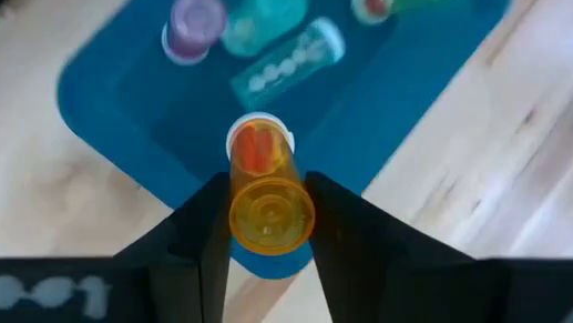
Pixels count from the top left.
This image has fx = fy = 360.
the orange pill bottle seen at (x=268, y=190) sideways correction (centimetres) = left by 0.3
